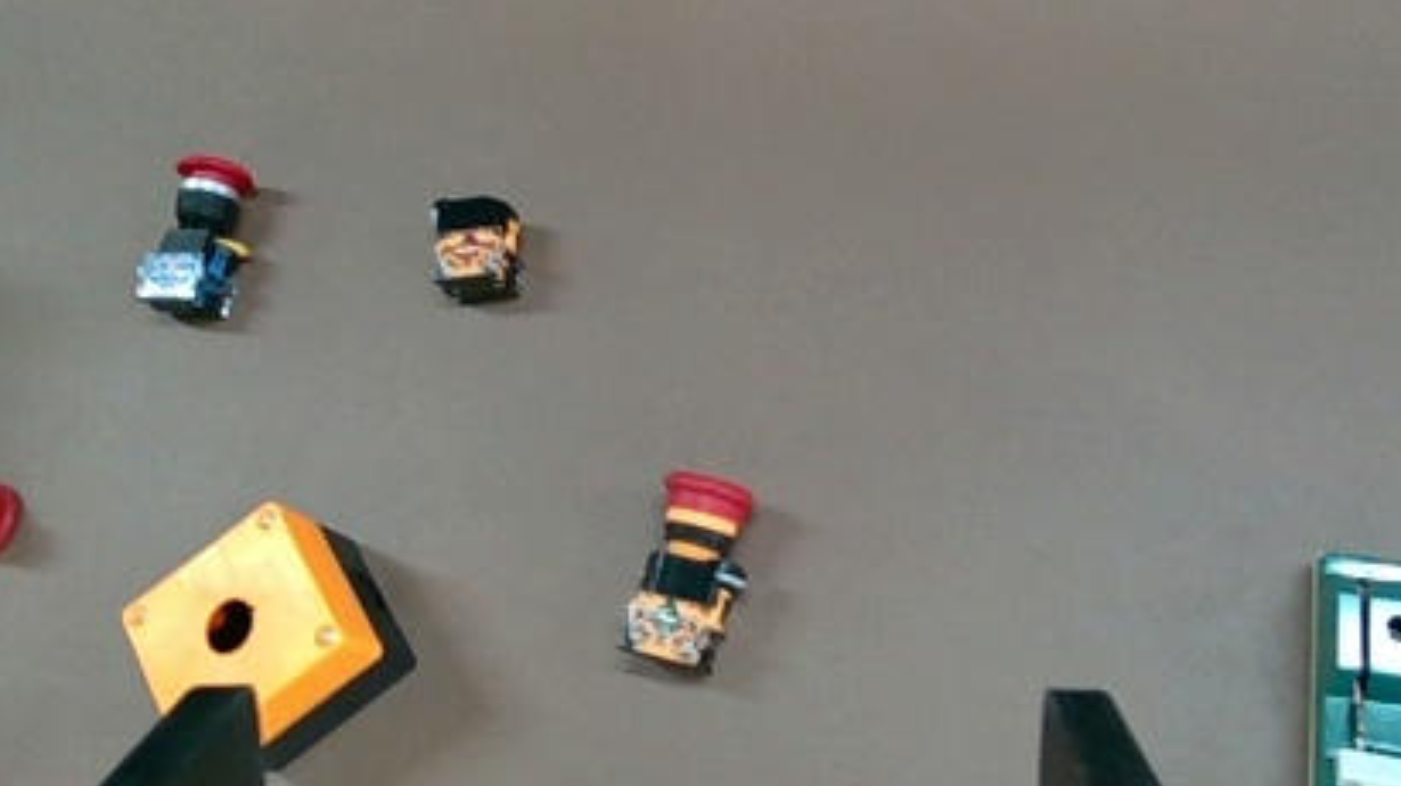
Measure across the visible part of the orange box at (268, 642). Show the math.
Physical size ≈ 8.8 cm
Edges: (202, 554), (331, 726)
Size in the image = √((331 - 202)² + (726 - 554)²) = 215 px
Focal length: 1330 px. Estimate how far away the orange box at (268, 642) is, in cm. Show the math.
Distance from the camera = focal length · physical size / size in the image = 1330 · 8.8 / 215 = 54.4 cm
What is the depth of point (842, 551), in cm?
54.2
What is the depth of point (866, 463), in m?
0.56
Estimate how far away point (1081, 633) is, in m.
0.51
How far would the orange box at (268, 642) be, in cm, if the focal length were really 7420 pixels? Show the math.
Distance from the camera = focal length · physical size / size in the image = 7420 · 8.8 / 215 = 303.7 cm
